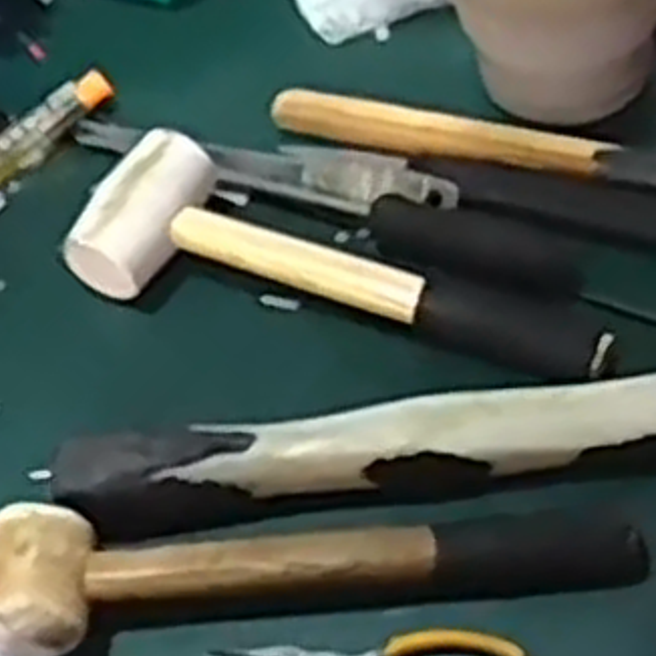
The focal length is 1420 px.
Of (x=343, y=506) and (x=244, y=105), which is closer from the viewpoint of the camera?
(x=343, y=506)

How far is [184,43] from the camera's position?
2.758 ft

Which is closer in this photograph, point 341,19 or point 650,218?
point 650,218

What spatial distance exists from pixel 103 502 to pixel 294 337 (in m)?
0.134

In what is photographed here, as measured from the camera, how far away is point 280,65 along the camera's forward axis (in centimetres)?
81.1

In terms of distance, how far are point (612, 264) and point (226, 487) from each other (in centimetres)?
21.6

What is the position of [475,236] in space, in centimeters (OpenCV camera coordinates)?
(7.2, -4.4, 68.7)

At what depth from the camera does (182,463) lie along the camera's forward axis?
0.598m

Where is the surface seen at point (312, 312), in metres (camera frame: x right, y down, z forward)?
(-0.007, -0.007, 0.686)

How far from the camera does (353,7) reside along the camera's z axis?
82.6 cm

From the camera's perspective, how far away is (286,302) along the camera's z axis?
2.269 feet

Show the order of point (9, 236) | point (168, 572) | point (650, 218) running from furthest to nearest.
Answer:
point (9, 236), point (650, 218), point (168, 572)

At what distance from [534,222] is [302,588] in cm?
22.9

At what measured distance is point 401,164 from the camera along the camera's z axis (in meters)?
0.712

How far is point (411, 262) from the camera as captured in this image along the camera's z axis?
690 mm

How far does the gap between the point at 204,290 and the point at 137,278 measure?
34 mm

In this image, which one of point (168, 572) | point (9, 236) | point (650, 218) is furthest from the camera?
point (9, 236)

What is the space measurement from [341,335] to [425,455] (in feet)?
0.349

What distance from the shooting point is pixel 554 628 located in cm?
55.1

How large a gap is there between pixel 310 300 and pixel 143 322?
85 mm

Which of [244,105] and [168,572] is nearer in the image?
[168,572]

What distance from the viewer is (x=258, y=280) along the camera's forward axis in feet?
2.280

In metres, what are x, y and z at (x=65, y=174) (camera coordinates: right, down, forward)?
(-0.140, -0.081, 0.782)
